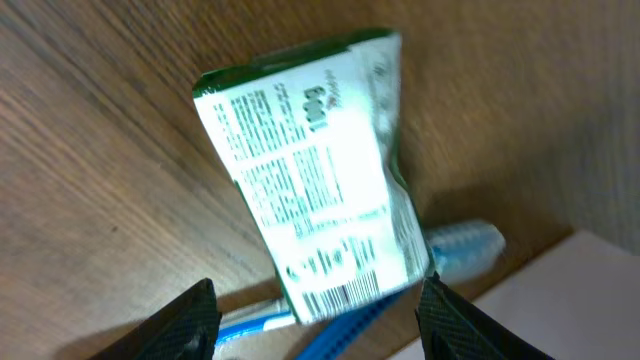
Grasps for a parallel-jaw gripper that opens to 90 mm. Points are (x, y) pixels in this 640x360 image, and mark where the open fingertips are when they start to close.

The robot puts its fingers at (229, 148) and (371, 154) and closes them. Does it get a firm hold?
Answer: No

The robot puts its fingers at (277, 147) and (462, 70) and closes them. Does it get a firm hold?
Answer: No

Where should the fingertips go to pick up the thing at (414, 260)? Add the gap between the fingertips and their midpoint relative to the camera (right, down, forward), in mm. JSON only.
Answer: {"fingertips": [[216, 215], [407, 146]], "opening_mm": 73, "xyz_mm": [-1, -1, 116]}

